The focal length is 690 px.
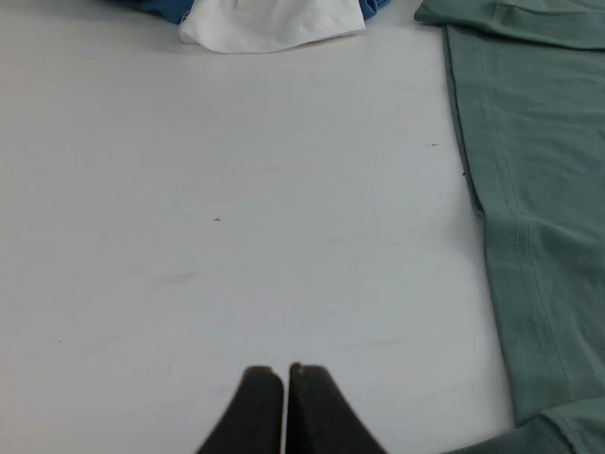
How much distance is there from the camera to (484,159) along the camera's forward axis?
0.411 m

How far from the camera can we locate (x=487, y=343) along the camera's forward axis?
0.989 ft

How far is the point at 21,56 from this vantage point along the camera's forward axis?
55.5 centimetres

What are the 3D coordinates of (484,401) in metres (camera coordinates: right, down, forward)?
(0.072, 0.069, 0.278)

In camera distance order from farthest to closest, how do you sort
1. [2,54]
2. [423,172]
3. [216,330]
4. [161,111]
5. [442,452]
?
1. [2,54]
2. [161,111]
3. [423,172]
4. [216,330]
5. [442,452]

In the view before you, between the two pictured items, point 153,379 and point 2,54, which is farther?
point 2,54

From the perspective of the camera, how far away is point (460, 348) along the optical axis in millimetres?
300

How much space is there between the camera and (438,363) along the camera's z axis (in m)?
0.293

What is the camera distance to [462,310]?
0.318 metres

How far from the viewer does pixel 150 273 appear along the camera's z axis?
1.124 ft

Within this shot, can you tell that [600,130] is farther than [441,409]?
Yes

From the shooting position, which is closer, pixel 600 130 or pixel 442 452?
pixel 442 452

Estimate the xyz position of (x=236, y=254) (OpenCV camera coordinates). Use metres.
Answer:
(-0.034, 0.014, 0.352)

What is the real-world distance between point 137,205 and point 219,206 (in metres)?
0.047

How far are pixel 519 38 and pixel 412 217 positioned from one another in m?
0.234

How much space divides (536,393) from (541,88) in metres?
0.262

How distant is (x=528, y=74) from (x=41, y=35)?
0.394 m

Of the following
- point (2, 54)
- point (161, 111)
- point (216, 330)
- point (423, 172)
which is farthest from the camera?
point (2, 54)

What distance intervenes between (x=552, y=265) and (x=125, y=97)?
0.312 meters

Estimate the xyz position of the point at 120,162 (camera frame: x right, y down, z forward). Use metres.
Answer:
(-0.113, -0.040, 0.426)

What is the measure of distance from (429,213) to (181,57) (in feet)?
0.867

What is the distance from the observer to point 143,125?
46.1cm

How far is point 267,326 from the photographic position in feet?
1.025
